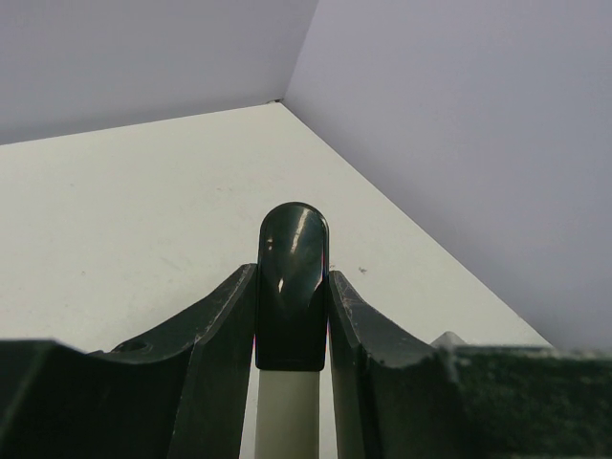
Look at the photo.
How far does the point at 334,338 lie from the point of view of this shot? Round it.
around 8 cm
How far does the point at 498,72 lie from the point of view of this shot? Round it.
around 54 cm
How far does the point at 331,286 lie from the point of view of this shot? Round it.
around 13 cm
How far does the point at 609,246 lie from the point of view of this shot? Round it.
around 52 cm
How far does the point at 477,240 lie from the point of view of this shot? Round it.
around 64 cm
